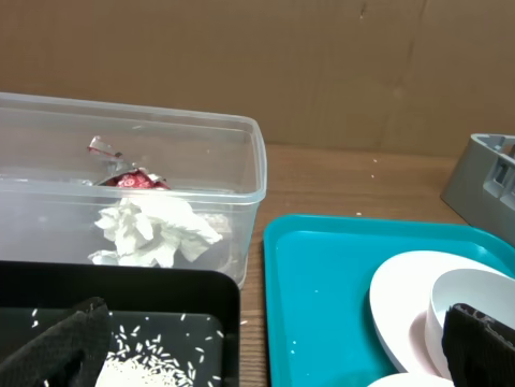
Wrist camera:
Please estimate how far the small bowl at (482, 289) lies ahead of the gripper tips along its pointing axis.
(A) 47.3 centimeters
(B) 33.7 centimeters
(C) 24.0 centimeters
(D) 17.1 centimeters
D
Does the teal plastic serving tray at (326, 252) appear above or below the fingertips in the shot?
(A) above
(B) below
A
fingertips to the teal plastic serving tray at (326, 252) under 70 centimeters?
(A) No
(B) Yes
B
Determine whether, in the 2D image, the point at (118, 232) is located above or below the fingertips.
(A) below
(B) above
B
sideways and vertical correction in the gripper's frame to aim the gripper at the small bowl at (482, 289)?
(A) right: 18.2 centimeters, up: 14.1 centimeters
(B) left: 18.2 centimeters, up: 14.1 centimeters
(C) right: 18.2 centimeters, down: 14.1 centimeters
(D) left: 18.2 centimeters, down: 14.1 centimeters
C
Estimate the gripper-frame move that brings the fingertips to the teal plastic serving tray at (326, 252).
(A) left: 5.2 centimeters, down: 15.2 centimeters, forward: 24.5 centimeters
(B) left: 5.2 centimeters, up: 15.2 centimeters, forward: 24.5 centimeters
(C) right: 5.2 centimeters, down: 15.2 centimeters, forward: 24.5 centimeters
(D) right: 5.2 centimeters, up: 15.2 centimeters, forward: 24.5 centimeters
C
